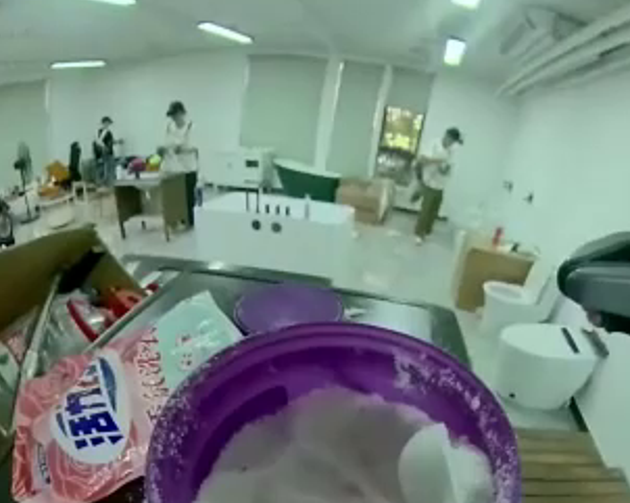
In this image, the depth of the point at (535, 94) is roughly 157.2 in.
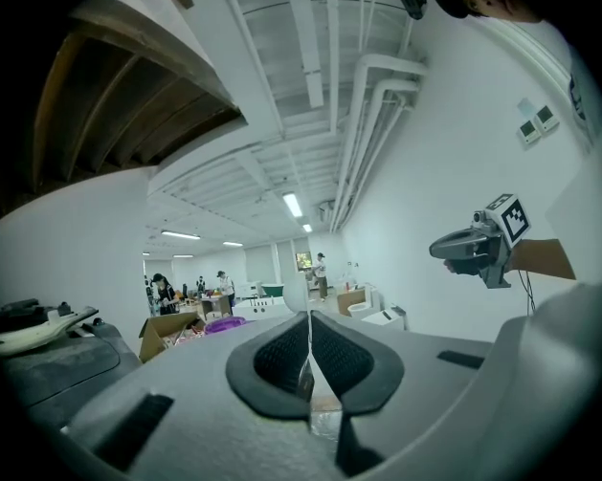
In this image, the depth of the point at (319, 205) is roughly 147.2 in.
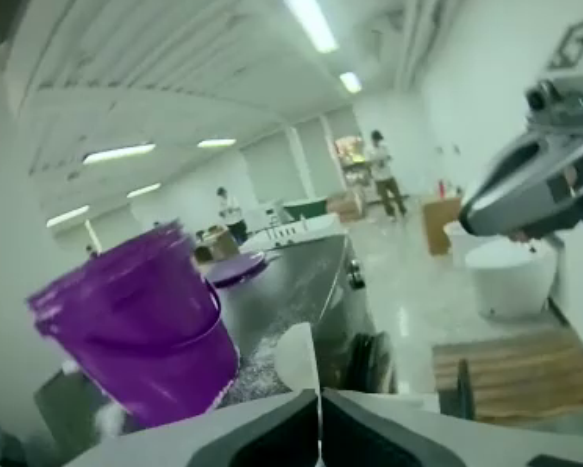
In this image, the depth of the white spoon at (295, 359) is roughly 5.0 in.
